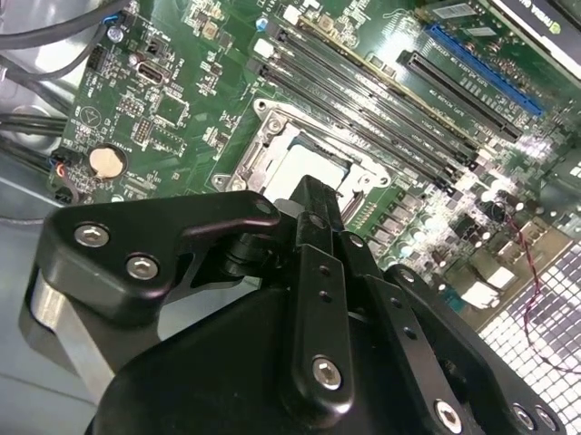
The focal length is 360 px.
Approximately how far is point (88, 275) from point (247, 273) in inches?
2.08

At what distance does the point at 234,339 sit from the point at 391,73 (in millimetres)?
195

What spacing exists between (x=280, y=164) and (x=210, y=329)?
16.9 centimetres

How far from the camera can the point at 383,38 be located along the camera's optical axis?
20.6 cm

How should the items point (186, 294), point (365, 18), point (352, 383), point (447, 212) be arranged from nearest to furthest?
point (352, 383) < point (186, 294) < point (365, 18) < point (447, 212)

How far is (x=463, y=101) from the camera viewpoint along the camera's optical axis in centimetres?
21.6

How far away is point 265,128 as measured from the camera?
0.223 meters

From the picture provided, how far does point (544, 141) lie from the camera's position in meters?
0.238

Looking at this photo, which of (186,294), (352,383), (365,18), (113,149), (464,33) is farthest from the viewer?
(113,149)

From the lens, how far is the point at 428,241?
0.269 metres

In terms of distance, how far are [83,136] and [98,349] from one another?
0.201 meters

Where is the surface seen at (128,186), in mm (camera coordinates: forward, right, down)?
(240, -108, -20)

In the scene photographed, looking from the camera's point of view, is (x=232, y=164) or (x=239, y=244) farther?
(x=232, y=164)

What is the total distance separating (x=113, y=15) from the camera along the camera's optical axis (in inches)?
6.95

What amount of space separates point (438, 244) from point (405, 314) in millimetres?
199

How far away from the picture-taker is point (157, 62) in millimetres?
206

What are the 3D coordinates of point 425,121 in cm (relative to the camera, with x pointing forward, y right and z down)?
(22.7, 8.6, -6.0)

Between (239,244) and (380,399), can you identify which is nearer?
(380,399)

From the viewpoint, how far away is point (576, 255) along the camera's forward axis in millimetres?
227

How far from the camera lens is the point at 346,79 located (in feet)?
0.699

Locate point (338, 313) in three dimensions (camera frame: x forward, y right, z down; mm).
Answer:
(80, 11, 22)

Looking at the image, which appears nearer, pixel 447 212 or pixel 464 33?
pixel 464 33

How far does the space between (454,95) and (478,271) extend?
13.0cm
